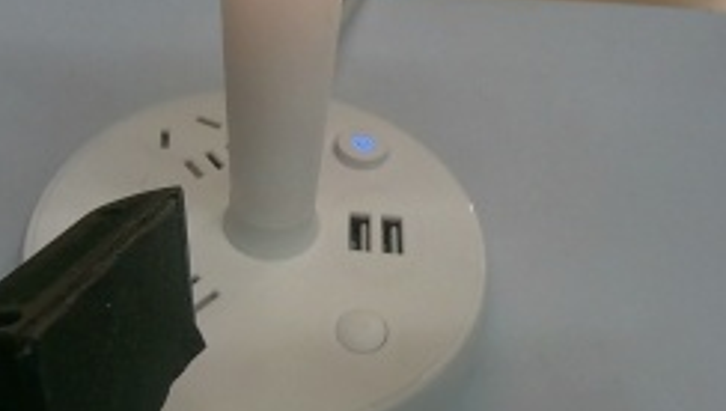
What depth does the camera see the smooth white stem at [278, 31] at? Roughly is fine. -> 0.12 meters
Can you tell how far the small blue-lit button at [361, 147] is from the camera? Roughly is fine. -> 0.19 meters
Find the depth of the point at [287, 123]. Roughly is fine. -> 0.13 meters
